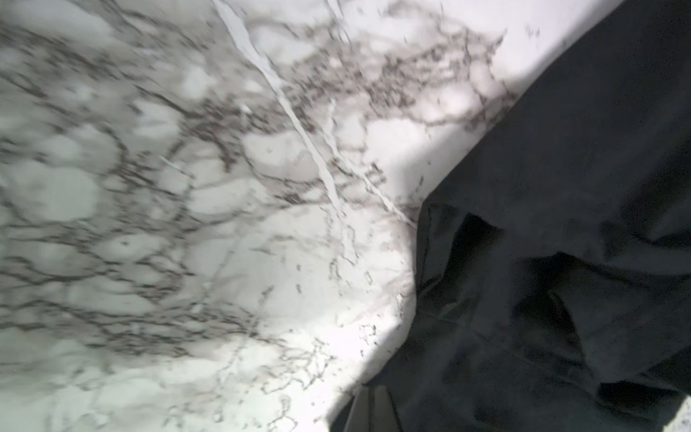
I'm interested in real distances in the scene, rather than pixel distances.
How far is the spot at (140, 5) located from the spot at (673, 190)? Approximately 26.7 cm
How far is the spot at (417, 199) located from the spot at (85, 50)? Approximately 15.7 cm
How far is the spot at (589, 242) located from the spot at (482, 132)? Approximately 7.7 cm
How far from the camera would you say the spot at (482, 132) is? Approximately 16.2 cm
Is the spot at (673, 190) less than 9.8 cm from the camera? No
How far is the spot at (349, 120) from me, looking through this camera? Approximately 15.4 cm
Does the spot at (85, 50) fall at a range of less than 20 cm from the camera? Yes
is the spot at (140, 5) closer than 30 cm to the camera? Yes
